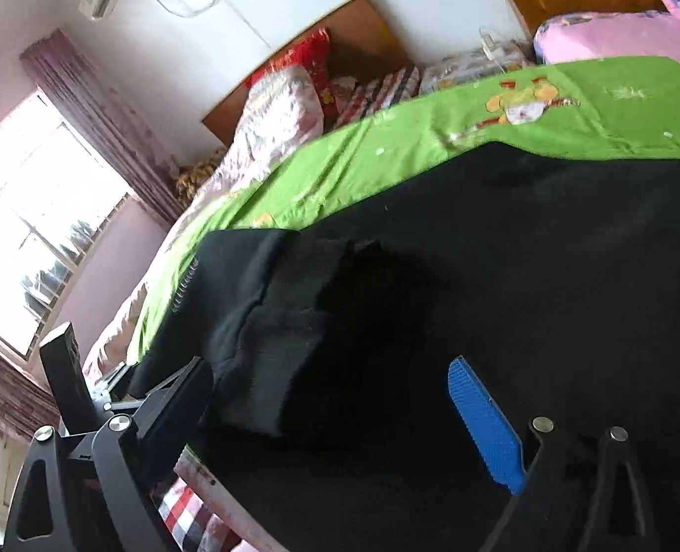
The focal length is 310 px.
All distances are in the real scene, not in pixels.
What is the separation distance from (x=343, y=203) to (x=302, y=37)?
59.14 inches

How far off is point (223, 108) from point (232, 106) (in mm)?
88

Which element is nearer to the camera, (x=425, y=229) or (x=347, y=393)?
(x=347, y=393)

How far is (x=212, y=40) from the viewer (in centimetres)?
135.3

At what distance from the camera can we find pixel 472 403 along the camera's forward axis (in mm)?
89

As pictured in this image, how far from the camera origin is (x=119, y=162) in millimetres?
1730

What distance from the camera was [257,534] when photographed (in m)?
0.129

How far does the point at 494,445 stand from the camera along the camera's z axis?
6.9 centimetres

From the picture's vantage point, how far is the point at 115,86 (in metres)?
1.669

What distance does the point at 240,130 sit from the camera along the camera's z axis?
1.458m

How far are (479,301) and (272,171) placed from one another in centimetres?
53.1

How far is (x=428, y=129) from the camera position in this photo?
1.132 ft

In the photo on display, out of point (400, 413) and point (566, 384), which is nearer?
point (566, 384)

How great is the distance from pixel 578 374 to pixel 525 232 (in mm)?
94

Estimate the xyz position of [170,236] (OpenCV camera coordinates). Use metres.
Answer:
(-0.797, -0.186, 1.276)

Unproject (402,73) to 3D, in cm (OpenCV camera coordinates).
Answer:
(30.7, -96.2, 120.5)

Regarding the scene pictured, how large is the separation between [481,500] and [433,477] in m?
0.027

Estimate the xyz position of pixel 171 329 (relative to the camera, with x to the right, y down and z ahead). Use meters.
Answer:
(-0.161, 0.052, 0.259)

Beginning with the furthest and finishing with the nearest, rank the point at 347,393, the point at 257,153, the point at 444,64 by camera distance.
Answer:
the point at 257,153 > the point at 444,64 > the point at 347,393

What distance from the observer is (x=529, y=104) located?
260mm

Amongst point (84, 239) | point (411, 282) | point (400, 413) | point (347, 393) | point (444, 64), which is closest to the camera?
point (400, 413)

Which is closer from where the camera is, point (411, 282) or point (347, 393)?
point (347, 393)

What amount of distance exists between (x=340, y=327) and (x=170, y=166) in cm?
256.0
